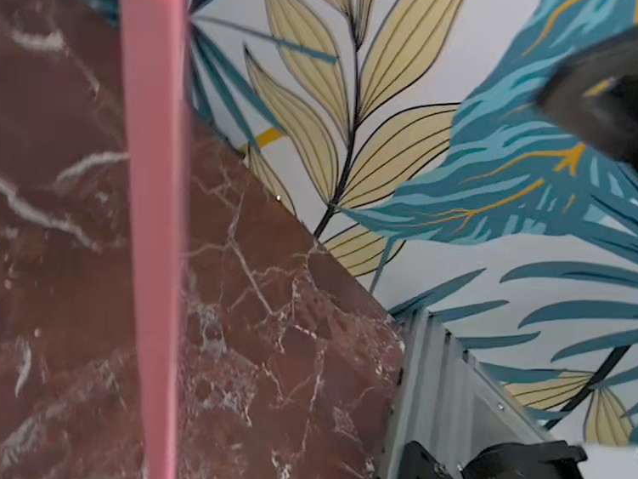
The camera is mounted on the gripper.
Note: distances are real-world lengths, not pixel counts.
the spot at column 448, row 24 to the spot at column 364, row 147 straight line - 0.157 metres
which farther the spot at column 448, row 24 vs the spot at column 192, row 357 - The spot at column 448, row 24
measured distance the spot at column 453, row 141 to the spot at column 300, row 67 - 0.193 metres
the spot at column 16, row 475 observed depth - 0.316 metres
